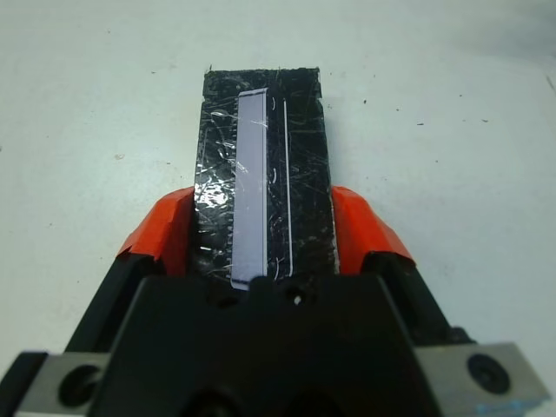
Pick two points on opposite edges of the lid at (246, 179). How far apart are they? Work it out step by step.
Physical span ~ 6.2 cm
Edges: (196, 181), (329, 176)
Span in the image = sqrt((329 - 196)**2 + (181 - 176)**2) = 133 px
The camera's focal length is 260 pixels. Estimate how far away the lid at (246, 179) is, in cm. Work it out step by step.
Depth = focal length * physical span / span in the image = 260 * 6.2 / 133 = 12.1 cm
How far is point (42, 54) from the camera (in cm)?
20.1
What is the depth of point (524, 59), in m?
0.185
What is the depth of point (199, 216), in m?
0.116
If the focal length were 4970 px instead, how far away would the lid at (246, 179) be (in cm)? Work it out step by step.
Depth = focal length * physical span / span in the image = 4970 * 6.2 / 133 = 231.7 cm
